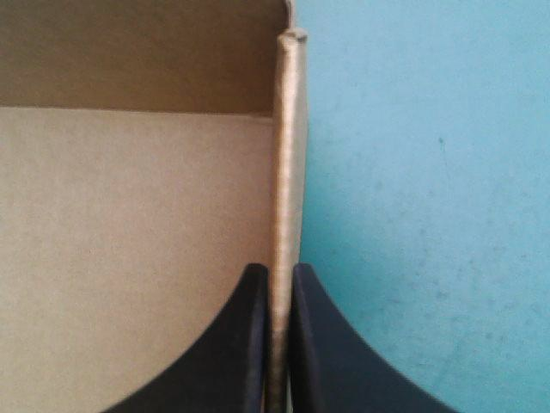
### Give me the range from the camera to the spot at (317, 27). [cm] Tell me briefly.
About 18.7 cm from the camera.

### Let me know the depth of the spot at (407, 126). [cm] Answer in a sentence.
I'd estimate 18.2 cm.

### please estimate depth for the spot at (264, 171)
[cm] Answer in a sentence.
The camera is 18.4 cm from the spot at (264, 171).

